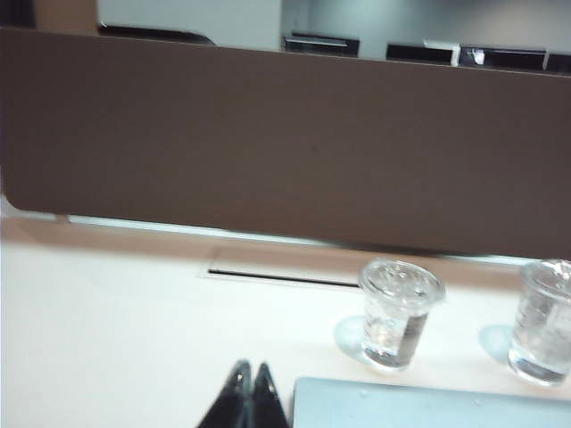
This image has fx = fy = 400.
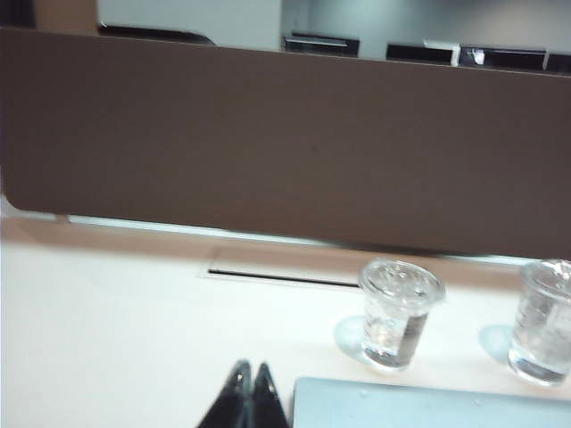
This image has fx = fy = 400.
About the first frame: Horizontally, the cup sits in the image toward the right.
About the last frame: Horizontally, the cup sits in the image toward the right.
